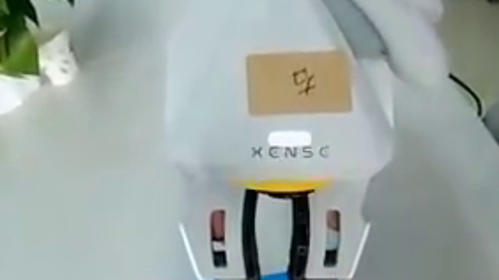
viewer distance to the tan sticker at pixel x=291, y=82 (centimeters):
9.0
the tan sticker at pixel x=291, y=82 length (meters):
0.026
